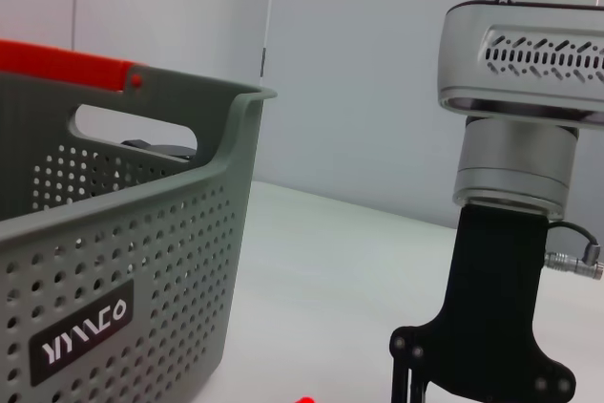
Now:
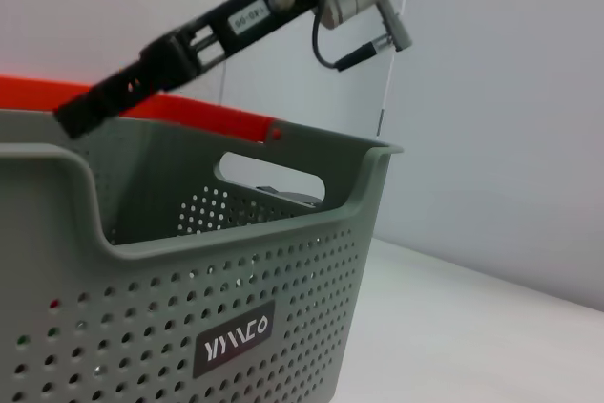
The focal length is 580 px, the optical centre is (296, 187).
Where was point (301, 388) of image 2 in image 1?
[179, 364]
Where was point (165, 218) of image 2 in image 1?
[16, 184]
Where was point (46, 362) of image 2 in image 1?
out of view
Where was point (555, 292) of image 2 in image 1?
[440, 221]
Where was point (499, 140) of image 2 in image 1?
[382, 75]
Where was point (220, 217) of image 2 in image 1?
[82, 179]
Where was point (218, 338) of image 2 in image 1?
[61, 336]
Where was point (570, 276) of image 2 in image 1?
[452, 205]
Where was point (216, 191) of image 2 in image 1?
[73, 150]
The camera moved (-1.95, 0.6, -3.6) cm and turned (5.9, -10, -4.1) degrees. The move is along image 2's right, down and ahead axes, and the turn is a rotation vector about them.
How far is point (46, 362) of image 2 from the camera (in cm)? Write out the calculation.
Same point in image 1: out of view, so can't triangulate
Depth by eye ≈ 19.9 cm
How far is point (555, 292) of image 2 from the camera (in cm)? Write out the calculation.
Same point in image 1: (440, 221)
Lens distortion: small
With the camera's turn undone = (440, 221) rotated by (-5.9, 10, 4.1) degrees = (551, 300)
Parallax in y = 300 − 292 = 8 px, too small to triangulate
Depth by eye ≈ 83.3 cm
